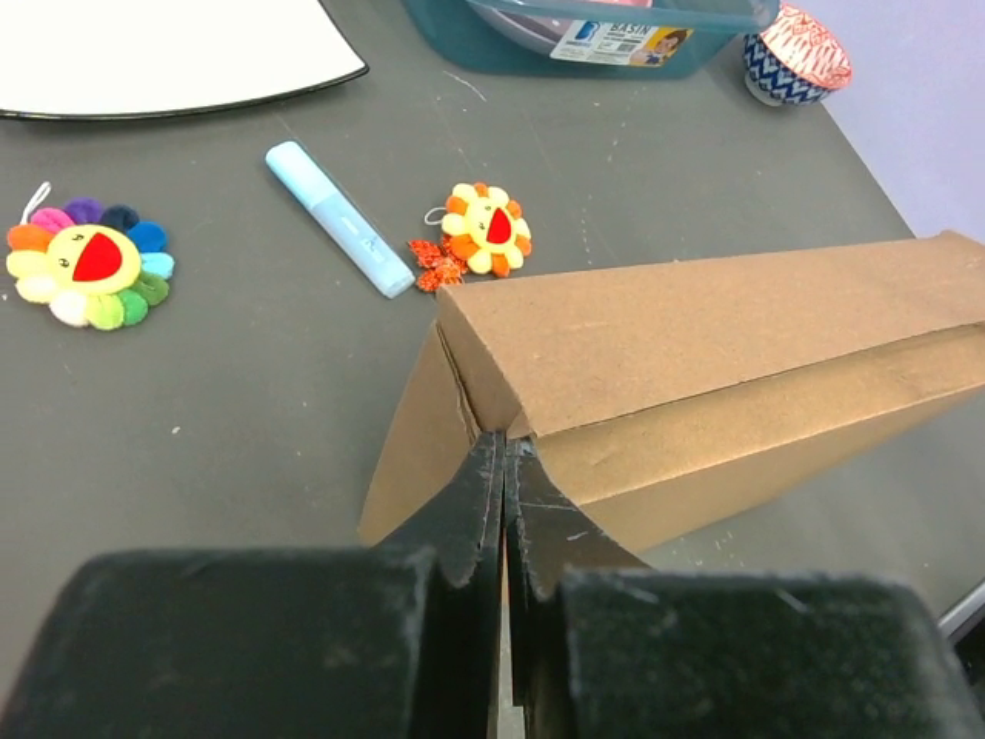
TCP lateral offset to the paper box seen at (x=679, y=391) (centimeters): 4.5 to the right
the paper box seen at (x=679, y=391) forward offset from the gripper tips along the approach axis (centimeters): 1.4
